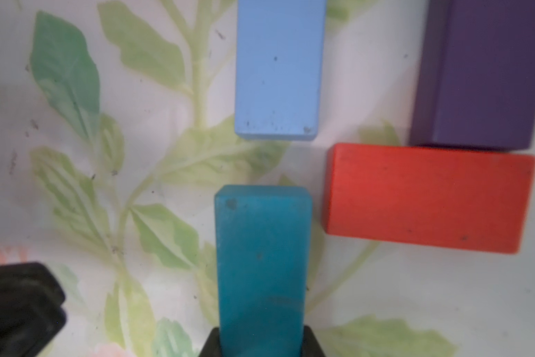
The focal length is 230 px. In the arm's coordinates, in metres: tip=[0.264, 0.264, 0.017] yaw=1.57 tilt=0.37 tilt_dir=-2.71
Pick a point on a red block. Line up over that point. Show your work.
Red block: pixel (423, 196)
Where the gripper would land: (261, 334)
Offset right in the image ≈ 0.053 m
Offset up in the image ≈ 0.054 m
Image right, in the arm's axes = (cos(yaw), sin(yaw)) = (cos(1.57), sin(1.57)) = (0.001, 1.000)
Image up, in the arm's axes = (-sin(yaw), cos(yaw)) = (-1.000, 0.001)
Move = offset right × image right + offset up × image up = 0.053 × (0.001, 1.000) + 0.054 × (-1.000, 0.001) = (-0.054, 0.053) m
Goal = tip + move = (0.264, 0.264) + (-0.054, 0.053) = (0.210, 0.317) m
Length of the move = √((-0.054)² + 0.053²) = 0.076 m
Lined up to begin with (within 0.02 m)? 0.076 ≥ 0.02, so no
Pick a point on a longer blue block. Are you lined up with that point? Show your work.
Longer blue block: pixel (278, 264)
Where the gripper would land: (261, 334)
Offset right in the image ≈ 0.007 m
Offset up in the image ≈ 0.034 m
Image right, in the arm's axes = (cos(yaw), sin(yaw)) = (cos(1.57), sin(1.57)) = (0.001, 1.000)
Image up, in the arm's axes = (-sin(yaw), cos(yaw)) = (-1.000, 0.001)
Move = offset right × image right + offset up × image up = 0.007 × (0.001, 1.000) + 0.034 × (-1.000, 0.001) = (-0.034, 0.007) m
Goal = tip + move = (0.264, 0.264) + (-0.034, 0.007) = (0.230, 0.271) m
Length of the move = √((-0.034)² + 0.007²) = 0.035 m
Lined up (within 0.02 m)? 0.035 ≥ 0.02, so no
